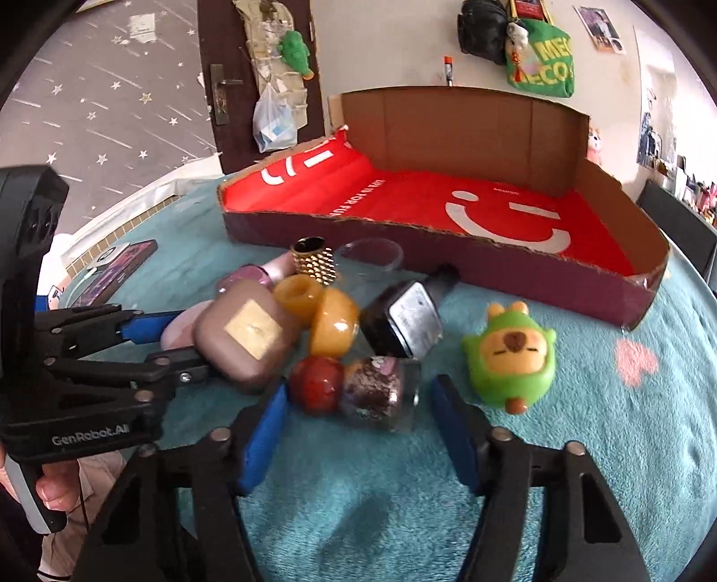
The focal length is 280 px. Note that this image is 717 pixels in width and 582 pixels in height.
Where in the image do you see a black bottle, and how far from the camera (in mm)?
(403,323), 119 mm

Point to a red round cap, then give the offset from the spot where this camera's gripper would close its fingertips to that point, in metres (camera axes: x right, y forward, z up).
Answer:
[317, 385], offset (-0.017, -0.025, 0.007)

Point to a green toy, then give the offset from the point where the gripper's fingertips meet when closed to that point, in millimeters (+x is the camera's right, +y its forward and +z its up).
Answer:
[508,358], offset (58, -33, 18)

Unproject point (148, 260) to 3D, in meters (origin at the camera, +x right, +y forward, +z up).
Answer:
(-0.263, 0.265, 0.063)

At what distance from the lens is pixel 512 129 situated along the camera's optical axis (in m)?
0.26

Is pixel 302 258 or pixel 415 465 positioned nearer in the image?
pixel 415 465

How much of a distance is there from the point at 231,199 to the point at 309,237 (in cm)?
11.4

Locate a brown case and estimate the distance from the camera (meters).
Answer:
(246, 336), 0.120 meters

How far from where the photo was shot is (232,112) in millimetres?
751

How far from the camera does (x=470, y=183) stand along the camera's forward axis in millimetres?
327

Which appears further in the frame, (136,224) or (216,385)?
(136,224)

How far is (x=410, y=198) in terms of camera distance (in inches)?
11.16

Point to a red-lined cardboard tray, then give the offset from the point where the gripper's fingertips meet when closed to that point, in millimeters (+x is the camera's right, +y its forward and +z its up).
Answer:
(537, 278), offset (106, 10, 56)

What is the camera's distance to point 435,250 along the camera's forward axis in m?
0.16

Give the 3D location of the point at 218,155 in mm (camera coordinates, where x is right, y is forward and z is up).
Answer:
(-473, 727, 523)

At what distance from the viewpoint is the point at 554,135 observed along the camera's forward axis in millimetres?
236

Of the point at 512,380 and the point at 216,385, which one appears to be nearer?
the point at 512,380

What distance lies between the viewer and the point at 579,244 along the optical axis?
19.6cm

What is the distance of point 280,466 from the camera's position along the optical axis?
0.322 feet

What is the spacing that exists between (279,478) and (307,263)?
4.91 inches

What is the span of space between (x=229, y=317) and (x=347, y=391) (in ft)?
0.21
